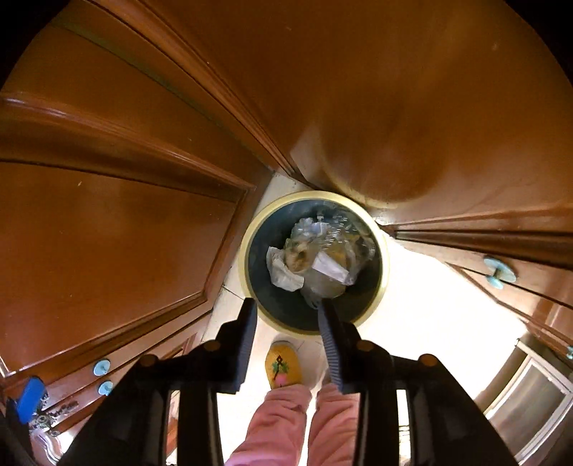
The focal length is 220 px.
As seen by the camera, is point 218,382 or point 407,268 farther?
point 407,268

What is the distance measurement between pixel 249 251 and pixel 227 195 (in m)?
0.119

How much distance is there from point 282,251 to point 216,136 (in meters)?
0.267

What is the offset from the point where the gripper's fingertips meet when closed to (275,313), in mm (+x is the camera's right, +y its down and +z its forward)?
(-23, 85, 259)

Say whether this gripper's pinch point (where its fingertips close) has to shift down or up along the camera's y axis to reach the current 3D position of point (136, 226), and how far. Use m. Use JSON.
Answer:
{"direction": "up", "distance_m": 0.061}

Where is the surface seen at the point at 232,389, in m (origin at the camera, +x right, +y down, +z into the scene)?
(-0.020, 0.051, 0.065)

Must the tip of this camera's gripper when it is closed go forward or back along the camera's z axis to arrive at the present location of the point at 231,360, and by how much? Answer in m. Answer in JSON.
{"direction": "back", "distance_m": 0.056}

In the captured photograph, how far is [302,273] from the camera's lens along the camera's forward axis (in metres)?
0.477

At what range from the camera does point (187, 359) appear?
6.9 cm

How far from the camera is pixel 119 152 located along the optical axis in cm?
14.9

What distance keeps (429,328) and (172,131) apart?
73.0cm

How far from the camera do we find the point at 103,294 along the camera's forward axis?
200 millimetres

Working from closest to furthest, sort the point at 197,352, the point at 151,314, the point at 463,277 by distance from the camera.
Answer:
the point at 197,352 < the point at 151,314 < the point at 463,277

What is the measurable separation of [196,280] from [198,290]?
0.047m

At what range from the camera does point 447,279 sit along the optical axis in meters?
0.487

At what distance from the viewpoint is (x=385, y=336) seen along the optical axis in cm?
54.3

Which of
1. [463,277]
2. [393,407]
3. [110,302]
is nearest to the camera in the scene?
[393,407]

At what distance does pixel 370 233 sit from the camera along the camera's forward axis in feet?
1.118

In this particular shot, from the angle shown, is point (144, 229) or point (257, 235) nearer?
point (144, 229)

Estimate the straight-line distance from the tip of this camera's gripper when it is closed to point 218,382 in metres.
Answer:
0.071

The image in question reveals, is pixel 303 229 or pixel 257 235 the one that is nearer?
pixel 257 235

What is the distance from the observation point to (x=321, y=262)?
0.384 metres

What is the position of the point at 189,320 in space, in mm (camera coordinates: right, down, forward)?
(-233, 177, 467)

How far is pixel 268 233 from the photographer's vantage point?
423 millimetres

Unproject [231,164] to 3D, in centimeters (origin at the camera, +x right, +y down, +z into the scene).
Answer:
(-9.5, -14.0, 35.1)

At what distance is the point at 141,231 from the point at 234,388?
0.820ft

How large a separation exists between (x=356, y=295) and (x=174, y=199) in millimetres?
350
